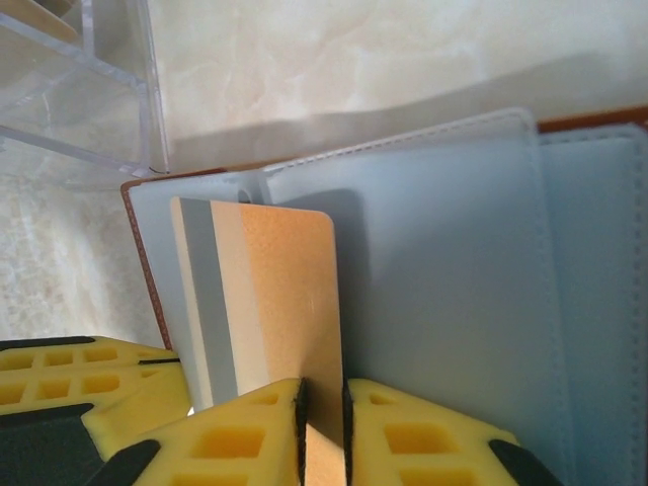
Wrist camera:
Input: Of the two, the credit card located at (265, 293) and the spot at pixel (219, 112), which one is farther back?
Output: spot at pixel (219, 112)
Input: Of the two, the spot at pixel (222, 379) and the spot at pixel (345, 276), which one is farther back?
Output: spot at pixel (222, 379)
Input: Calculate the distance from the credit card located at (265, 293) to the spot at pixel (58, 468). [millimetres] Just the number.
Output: 74
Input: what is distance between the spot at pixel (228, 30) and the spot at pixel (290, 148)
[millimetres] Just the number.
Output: 38
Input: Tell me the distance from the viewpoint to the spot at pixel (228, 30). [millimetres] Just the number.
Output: 106
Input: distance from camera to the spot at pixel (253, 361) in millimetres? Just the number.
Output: 105
